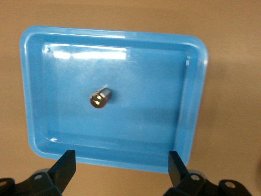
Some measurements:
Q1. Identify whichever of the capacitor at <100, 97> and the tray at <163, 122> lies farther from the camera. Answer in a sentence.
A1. The tray is deeper.

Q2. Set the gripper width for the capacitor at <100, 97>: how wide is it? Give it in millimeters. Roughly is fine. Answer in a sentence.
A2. It measures about 29mm.

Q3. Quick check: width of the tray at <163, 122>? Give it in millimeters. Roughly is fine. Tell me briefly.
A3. 333mm

